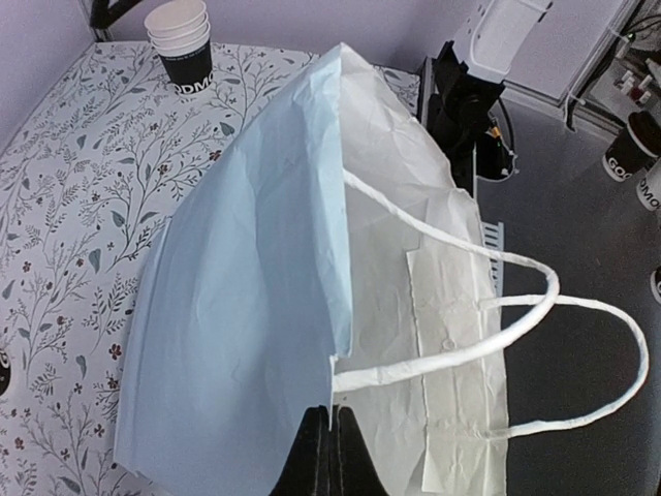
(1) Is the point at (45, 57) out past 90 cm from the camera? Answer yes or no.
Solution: no
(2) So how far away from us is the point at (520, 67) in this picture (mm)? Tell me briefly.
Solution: The point at (520, 67) sits 518 mm from the camera.
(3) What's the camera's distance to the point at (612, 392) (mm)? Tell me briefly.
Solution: The point at (612, 392) has a depth from the camera of 329 mm.
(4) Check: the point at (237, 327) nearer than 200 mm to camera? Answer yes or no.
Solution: yes
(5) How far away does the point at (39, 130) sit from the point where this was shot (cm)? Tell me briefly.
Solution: The point at (39, 130) appears at a camera distance of 46.6 cm.
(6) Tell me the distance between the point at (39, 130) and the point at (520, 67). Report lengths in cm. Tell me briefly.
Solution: Straight-line distance, the point at (39, 130) to the point at (520, 67): 87.7 cm.
